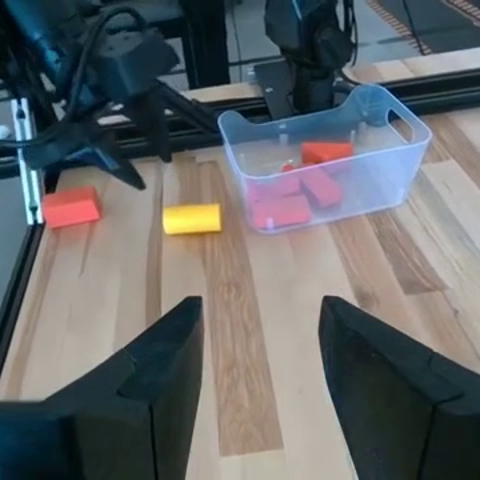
1. Going 200mm along the direction the fingers point: short of the red block still?
Yes.
2. Relative to the gripper, how far over to the left or right is the red block?
Left 184mm.
